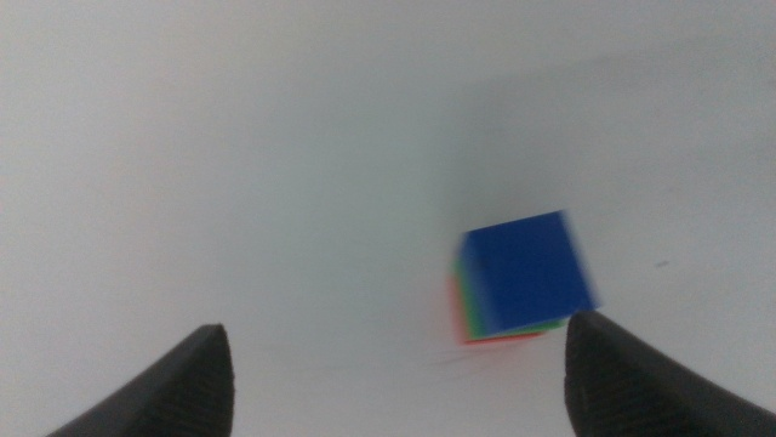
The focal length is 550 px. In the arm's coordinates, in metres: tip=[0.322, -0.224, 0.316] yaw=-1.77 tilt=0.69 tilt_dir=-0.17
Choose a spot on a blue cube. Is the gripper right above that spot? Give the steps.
Blue cube: pixel (529, 270)
Spot straight below the gripper: (413, 381)
Gap right in the image ≈ 0.060 m
Gap up in the image ≈ 0.048 m
Image right, in the arm's axes = (cos(yaw), sin(yaw)) = (cos(-1.77), sin(-1.77)) = (-0.198, -0.980)
Image up, in the arm's axes = (-sin(yaw), cos(yaw)) = (0.980, -0.198)
Move = gap right × image right + gap up × image up = 0.060 × (-0.198, -0.980) + 0.048 × (0.980, -0.198) = (0.035, -0.068) m
Goal = tip + move = (0.322, -0.224) + (0.035, -0.068) = (0.357, -0.292) m
Length of the move = √(0.035² + (-0.068)²) = 0.076 m
Lined up (within 0.02 m)? 0.076 ≥ 0.02, so no
